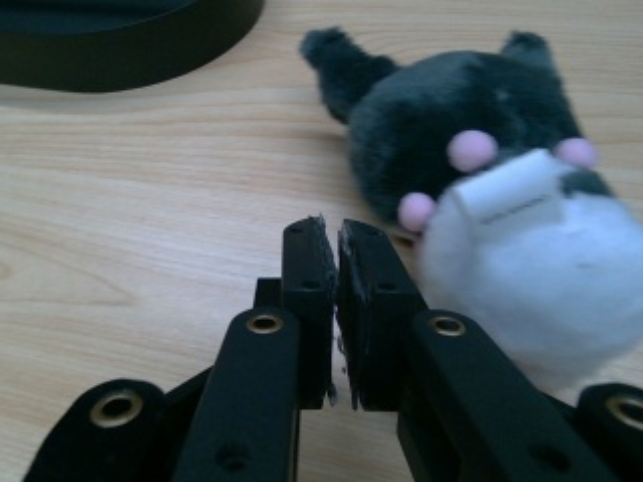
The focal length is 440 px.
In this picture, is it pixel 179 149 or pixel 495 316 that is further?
pixel 179 149

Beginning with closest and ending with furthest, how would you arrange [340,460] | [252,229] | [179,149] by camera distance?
[340,460] < [252,229] < [179,149]

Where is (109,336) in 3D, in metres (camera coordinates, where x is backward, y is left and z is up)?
(-0.133, 0.067, -0.030)

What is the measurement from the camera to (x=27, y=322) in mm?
136

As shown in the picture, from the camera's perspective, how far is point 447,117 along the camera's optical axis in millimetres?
117

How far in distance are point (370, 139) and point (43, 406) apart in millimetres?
123

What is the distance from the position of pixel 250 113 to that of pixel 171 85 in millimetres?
44

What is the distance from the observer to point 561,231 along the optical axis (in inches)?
3.50

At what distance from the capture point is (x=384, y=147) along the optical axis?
12.4cm

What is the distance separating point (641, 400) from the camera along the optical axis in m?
0.059

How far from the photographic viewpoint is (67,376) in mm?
126

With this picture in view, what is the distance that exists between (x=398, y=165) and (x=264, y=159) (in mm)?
69

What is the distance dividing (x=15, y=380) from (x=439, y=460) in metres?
0.126

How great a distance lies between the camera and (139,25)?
177 millimetres

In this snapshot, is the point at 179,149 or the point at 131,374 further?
the point at 179,149

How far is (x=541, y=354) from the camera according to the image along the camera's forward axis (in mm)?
94

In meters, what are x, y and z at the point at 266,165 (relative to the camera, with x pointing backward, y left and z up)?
(-0.172, 0.022, 0.030)

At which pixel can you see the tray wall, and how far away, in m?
[71,61], 0.184 m
